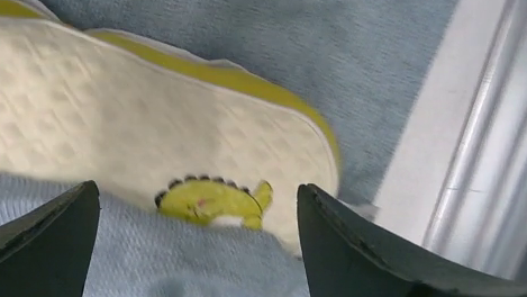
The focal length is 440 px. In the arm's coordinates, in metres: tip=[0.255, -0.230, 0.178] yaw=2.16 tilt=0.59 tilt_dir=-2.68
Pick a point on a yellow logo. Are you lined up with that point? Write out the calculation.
Yellow logo: pixel (211, 200)
Spot straight below the gripper: (194, 132)
Error right in the image: about 0.009 m
Error up in the image: about -0.036 m
Image right, in the arm's axes = (cos(yaw), sin(yaw)) = (cos(2.16), sin(2.16)) = (-0.556, 0.831)
Image up, in the arm's axes = (-sin(yaw), cos(yaw)) = (-0.831, -0.556)
Move = error right * image right + error up * image up = 0.009 * (-0.556, 0.831) + (-0.036) * (-0.831, -0.556) = (0.025, 0.027) m
Goal = tip + move = (0.255, -0.230) + (0.025, 0.027) = (0.280, -0.203) m
Distance to move = sqrt(0.025^2 + 0.027^2) = 0.037 m
Lined up (within 0.02 m)? 0.037 >= 0.02, so no
